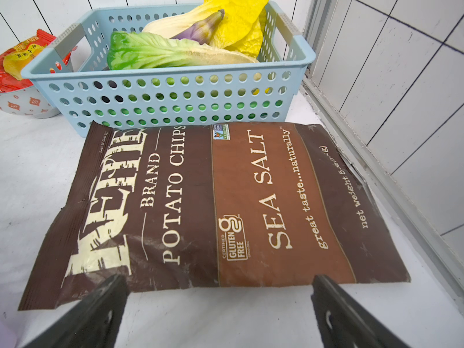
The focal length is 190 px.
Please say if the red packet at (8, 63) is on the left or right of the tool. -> left
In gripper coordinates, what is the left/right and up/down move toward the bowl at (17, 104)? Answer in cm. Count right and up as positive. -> -25, 5
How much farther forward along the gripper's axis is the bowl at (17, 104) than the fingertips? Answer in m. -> 0.18
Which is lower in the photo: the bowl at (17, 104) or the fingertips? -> the fingertips
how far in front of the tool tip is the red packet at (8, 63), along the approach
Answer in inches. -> 9
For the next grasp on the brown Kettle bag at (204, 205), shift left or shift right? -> left
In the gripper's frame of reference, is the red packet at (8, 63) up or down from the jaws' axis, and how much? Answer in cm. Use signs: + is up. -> 10
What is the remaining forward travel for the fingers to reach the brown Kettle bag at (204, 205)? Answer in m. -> 0.07
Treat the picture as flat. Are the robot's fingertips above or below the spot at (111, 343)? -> above
